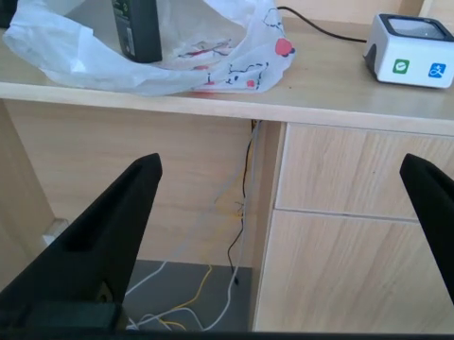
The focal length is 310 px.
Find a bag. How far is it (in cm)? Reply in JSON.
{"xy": [233, 58], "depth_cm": 35.6}
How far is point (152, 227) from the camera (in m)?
1.15
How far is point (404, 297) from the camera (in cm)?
54.4
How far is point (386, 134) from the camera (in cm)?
34.5
